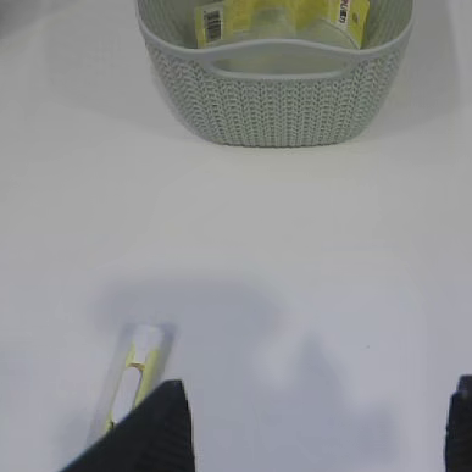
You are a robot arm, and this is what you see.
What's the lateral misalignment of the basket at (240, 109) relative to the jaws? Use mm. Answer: 39 mm left
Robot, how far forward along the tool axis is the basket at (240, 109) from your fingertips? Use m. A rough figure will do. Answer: 0.25 m
